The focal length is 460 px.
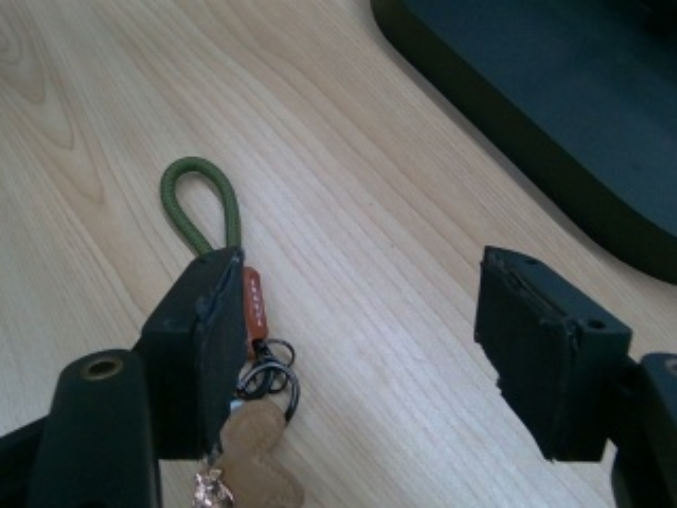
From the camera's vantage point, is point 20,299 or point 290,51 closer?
point 20,299

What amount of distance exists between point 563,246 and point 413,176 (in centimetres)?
7.8

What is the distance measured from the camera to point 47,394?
181 millimetres

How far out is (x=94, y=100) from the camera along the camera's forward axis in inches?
9.74

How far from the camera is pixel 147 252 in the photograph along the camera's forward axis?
21.0cm

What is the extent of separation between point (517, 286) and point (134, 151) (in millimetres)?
211

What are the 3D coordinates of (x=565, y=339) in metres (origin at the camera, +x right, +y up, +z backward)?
(0.035, -0.013, -0.073)

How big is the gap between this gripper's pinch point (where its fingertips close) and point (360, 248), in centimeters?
10.3

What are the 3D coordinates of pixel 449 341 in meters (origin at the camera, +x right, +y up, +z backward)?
(0.047, -0.038, -0.198)

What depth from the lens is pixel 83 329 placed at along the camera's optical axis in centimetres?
19.3

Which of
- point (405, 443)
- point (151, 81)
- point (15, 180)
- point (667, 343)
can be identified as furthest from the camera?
point (151, 81)

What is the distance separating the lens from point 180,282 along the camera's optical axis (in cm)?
8.4

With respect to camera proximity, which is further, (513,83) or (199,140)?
(513,83)

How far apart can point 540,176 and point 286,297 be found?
0.138 meters

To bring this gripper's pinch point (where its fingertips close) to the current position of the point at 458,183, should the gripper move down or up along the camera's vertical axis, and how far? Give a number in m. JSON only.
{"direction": "up", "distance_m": 0.042}

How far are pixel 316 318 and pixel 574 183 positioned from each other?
0.133 meters

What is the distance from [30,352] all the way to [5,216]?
0.236 feet

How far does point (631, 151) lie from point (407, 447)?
192 mm

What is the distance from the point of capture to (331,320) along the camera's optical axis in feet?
0.657

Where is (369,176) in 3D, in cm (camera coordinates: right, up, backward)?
(1.5, 3.9, -23.3)

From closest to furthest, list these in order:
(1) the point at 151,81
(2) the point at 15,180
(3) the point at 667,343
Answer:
(3) the point at 667,343
(2) the point at 15,180
(1) the point at 151,81

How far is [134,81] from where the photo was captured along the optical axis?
255mm

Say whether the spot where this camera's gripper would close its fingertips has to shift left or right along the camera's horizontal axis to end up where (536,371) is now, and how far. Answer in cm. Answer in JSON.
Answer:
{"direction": "right", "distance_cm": 2.9}

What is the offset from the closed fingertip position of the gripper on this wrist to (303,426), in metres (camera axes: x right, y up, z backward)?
(-0.019, -0.062, -0.069)

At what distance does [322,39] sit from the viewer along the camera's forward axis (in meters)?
0.274

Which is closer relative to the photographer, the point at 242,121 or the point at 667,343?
the point at 667,343

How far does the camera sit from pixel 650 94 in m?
0.262
